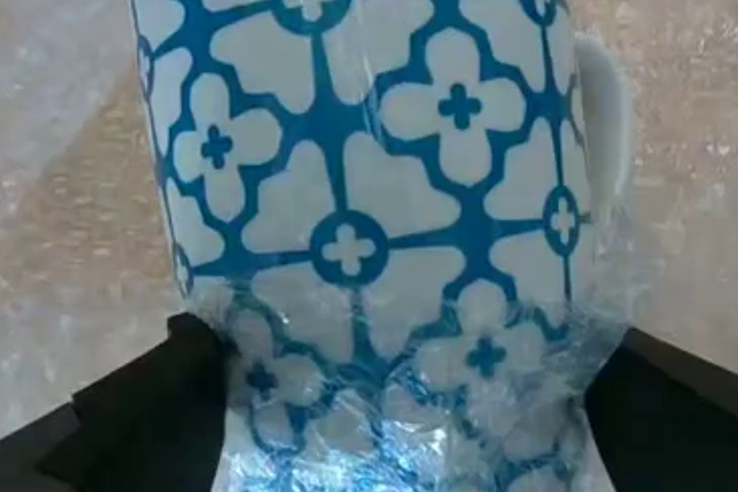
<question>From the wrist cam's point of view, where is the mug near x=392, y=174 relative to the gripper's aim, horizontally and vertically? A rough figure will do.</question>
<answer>left: 0.00m / up: 0.03m</answer>
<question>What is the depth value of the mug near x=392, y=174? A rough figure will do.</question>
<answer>0.09m</answer>
